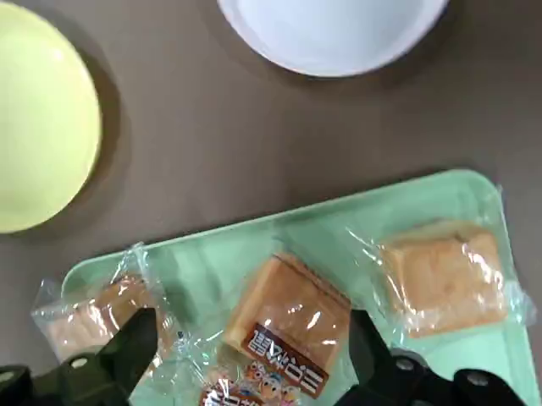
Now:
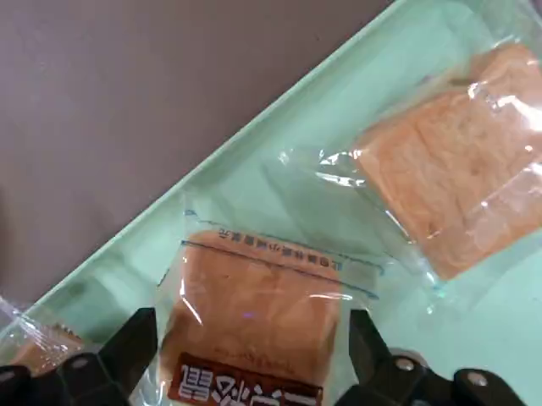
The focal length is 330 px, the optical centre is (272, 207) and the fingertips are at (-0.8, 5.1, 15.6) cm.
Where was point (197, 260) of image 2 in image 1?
[280, 270]
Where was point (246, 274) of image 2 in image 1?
[304, 290]
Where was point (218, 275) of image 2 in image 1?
[289, 284]
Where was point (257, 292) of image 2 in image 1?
[306, 302]
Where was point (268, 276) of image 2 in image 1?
[315, 296]
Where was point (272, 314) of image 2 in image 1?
[311, 318]
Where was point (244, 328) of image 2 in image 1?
[294, 320]
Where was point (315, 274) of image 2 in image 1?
[342, 305]
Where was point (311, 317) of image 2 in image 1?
[331, 328]
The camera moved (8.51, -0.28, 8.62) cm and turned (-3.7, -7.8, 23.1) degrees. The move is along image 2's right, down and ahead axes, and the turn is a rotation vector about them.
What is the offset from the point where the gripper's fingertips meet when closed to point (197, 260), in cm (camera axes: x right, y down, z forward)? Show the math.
Same point in image 1: (280, 270)
Lens distortion: small
Corrected for the turn = (280, 270) rotated by (3.7, 7.8, -23.1) degrees = (344, 232)
Shift in x = 344 - 197 = 147 px
Pixels from centre = 344 - 272 = 72 px
Depth = (focal length * move right - pixels from centre * move ahead) / shift = (330 * 8.51 - 72 * 8.62) / 147 = (2808.3 - 620.64) / 147 = 2187.66 / 147 = 14.9 cm
Right of the camera = (x - centre x) * depth / focal length = (197 - 272) * 14.9 / 330 = -3.4 cm
Down from the camera = (y - centre y) * depth / focal length = (260 - 207) * 14.9 / 330 = 2.4 cm
From the fingertips = (right, down, depth) - fingertips = (-3.4, 2.4, 14.9) - (-0.8, 5.1, 15.6) = (-2.6, -2.7, -0.7) cm
Between the fingers? no
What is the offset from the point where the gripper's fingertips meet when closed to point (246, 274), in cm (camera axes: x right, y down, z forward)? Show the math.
Same point in image 1: (304, 290)
Lens distortion: small
Corrected for the turn = (304, 290) rotated by (3.7, 7.8, -23.1) degrees = (375, 242)
Shift in x = 375 - 246 = 129 px
Pixels from centre = 375 - 272 = 103 px
Depth = (focal length * move right - pixels from centre * move ahead) / shift = (330 * 8.51 - 103 * 8.62) / 129 = (2808.3 - 887.86) / 129 = 1920.44 / 129 = 14.9 cm
Right of the camera = (x - centre x) * depth / focal length = (246 - 272) * 14.9 / 330 = -1.2 cm
Down from the camera = (y - centre y) * depth / focal length = (274 - 207) * 14.9 / 330 = 3.0 cm
From the fingertips = (right, down, depth) - fingertips = (-1.2, 3.0, 14.9) - (-0.8, 5.1, 15.6) = (-0.4, -2.1, -0.7) cm
Between the fingers? no
